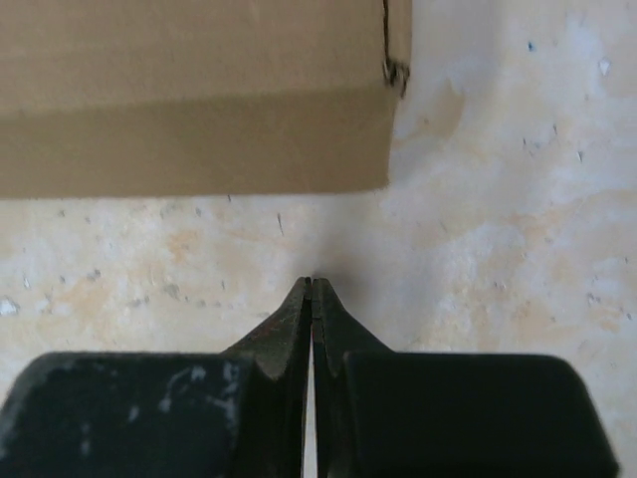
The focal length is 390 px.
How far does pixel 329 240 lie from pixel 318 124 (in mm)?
59

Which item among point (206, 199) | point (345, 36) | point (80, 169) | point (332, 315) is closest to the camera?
point (345, 36)

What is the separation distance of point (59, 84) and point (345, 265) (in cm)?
10.5

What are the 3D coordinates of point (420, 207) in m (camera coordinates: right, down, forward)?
(0.039, -0.013, 0.147)

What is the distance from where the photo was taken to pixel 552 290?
0.476 ft

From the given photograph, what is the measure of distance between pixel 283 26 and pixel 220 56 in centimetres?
1.6

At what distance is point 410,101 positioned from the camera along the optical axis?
0.473 ft

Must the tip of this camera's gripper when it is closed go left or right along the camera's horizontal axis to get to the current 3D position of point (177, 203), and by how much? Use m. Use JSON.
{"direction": "left", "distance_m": 0.053}

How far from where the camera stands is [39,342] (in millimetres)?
168

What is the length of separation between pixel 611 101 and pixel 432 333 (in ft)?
0.346

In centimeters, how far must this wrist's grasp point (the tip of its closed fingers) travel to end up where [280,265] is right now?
1.7

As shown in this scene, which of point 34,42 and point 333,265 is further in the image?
point 333,265

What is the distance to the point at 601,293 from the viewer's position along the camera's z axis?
0.143 m

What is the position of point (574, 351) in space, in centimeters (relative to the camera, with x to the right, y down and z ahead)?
(9.7, 4.1, 14.6)

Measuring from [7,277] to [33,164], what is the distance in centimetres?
7.0

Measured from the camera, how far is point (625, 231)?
0.141 metres

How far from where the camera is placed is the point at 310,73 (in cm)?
8.6

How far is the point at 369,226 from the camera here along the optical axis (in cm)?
15.0

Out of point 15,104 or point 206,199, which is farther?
point 206,199

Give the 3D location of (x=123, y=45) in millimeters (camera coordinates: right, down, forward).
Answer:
(-46, -46, 90)

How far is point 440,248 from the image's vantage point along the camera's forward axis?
0.148m

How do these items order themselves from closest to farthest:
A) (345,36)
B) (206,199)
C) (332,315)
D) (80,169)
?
1. (345,36)
2. (332,315)
3. (80,169)
4. (206,199)

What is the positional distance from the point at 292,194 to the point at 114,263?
8.0 centimetres

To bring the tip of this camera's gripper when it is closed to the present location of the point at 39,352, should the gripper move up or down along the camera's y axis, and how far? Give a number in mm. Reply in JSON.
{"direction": "down", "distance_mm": 28}

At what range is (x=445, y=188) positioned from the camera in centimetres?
14.6

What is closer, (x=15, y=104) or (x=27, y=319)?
(x=15, y=104)

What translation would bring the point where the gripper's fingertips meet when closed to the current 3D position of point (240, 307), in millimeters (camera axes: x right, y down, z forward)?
(-28, 6, 8)
